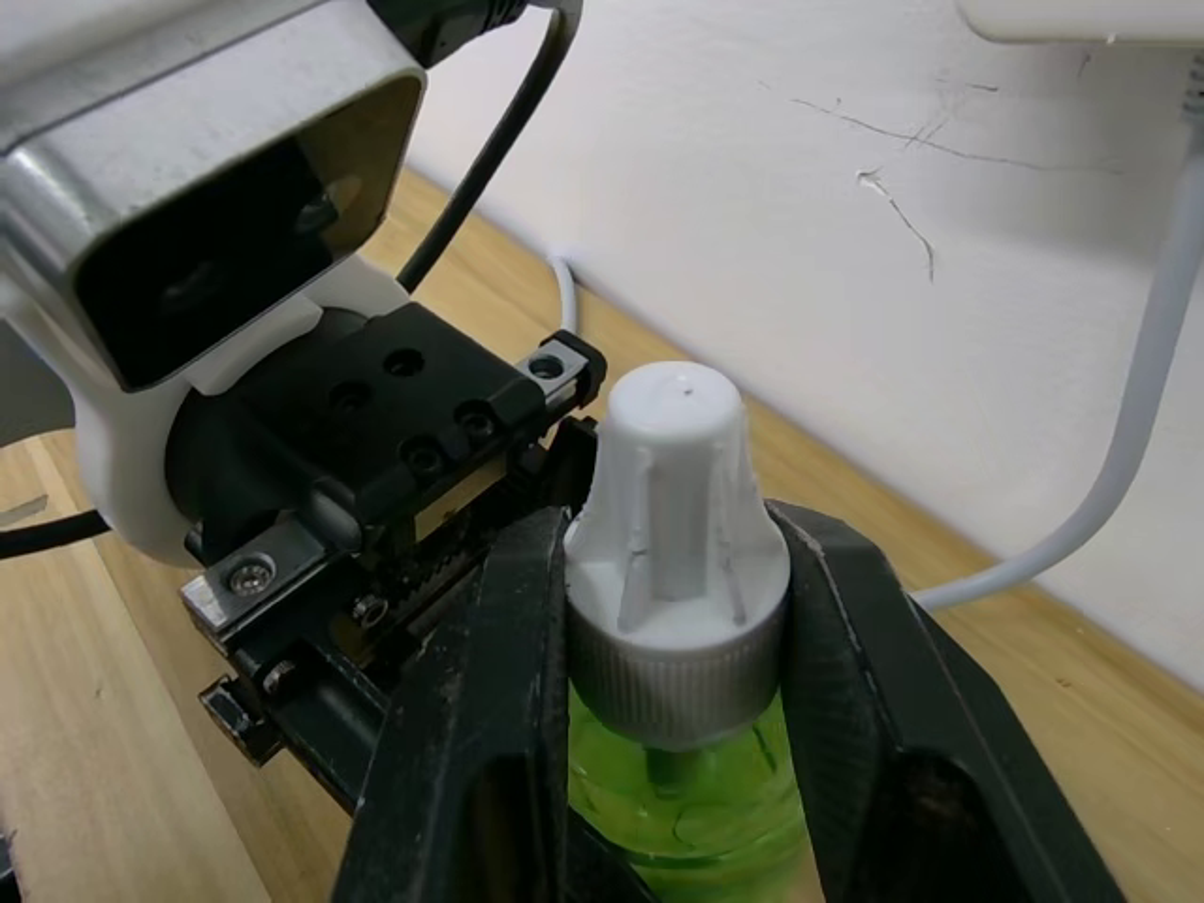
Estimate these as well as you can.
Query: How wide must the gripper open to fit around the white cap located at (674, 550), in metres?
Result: Close to 0.024 m.
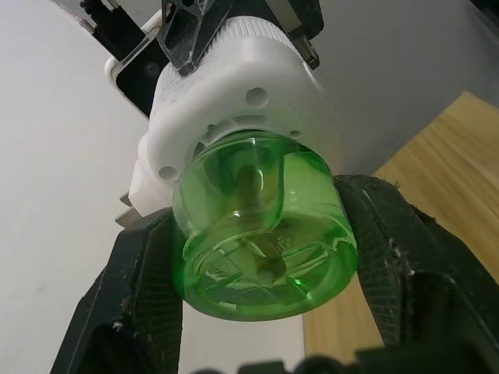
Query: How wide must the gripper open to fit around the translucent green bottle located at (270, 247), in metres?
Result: Close to 0.038 m.
